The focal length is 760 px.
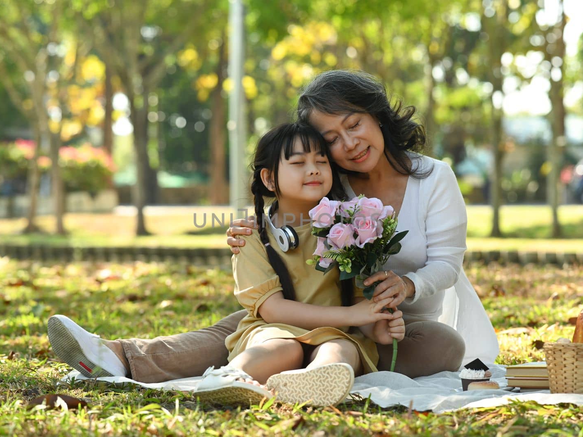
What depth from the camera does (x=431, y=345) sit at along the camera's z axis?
3387mm

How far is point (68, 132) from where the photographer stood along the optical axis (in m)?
26.2

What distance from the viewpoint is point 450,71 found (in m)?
23.6

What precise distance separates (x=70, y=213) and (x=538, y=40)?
403 inches

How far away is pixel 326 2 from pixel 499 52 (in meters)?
2.76

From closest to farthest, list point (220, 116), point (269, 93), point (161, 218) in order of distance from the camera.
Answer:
point (161, 218) < point (220, 116) < point (269, 93)

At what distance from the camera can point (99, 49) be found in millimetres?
12377

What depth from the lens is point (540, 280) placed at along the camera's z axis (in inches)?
260

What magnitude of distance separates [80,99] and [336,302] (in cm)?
2193

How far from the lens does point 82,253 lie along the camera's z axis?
9888 mm

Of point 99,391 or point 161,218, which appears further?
point 161,218

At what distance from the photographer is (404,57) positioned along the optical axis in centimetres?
1619

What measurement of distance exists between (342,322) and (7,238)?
34.0 ft

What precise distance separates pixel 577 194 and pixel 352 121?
20.5m

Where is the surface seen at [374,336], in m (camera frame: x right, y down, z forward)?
(0.35, 0.50, 3.23)

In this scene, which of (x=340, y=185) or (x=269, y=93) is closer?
(x=340, y=185)

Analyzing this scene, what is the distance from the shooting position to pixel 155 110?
34.6 meters

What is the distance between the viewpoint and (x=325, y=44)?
1668 cm

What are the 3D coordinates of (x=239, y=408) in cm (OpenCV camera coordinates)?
(-18, 67, 266)

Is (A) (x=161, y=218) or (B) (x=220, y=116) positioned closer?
(A) (x=161, y=218)

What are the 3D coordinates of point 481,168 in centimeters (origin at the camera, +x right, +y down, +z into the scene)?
(816, -215, 3259)

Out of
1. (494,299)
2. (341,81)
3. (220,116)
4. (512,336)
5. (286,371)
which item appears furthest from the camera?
(220,116)

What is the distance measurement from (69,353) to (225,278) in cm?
391
